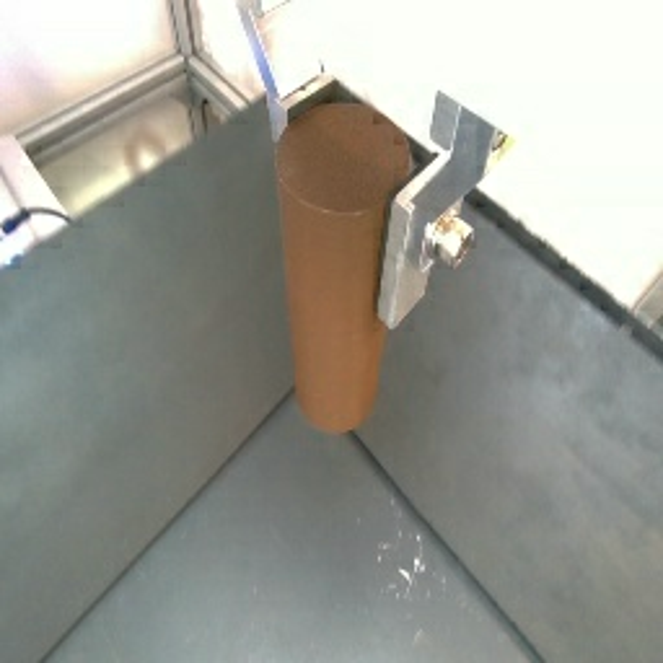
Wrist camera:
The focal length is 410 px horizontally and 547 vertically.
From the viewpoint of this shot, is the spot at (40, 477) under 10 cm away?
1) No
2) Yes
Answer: 1
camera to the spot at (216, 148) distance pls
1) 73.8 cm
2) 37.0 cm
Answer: 2
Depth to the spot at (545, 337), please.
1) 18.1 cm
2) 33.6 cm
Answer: 2
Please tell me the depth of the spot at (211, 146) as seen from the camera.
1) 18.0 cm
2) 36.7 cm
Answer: 2
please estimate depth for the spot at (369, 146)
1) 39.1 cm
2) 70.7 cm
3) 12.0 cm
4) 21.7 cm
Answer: 3
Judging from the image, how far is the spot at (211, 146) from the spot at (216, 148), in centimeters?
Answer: 0.5 cm
